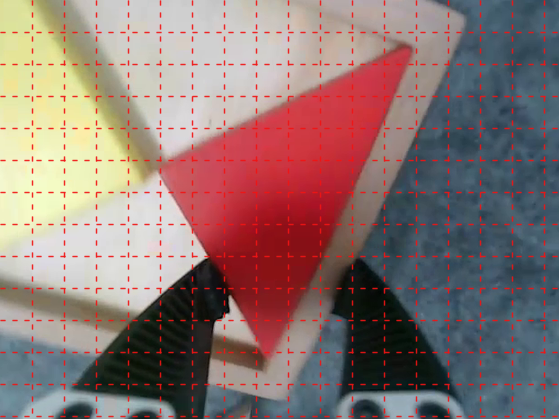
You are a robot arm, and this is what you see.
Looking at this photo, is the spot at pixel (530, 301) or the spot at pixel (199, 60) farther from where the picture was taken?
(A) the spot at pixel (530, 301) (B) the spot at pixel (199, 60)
A
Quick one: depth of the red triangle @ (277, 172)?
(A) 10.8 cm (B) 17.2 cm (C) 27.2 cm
A
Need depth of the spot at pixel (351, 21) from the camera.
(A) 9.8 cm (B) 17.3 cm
A
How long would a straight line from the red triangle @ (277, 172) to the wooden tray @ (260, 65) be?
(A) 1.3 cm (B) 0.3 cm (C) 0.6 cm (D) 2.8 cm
D
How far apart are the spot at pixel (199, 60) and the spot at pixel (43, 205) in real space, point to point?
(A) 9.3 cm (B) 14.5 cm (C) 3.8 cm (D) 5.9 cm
D
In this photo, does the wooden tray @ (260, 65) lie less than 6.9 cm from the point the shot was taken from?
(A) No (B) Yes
A
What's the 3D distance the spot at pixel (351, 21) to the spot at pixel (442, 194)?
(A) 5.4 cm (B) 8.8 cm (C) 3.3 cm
A
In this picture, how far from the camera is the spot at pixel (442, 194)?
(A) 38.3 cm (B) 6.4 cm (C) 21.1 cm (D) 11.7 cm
D
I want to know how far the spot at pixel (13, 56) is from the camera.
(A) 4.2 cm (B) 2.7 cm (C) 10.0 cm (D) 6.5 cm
C
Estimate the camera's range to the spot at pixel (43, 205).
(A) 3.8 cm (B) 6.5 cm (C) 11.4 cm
C
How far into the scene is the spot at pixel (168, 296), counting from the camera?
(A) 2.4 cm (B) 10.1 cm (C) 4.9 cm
B
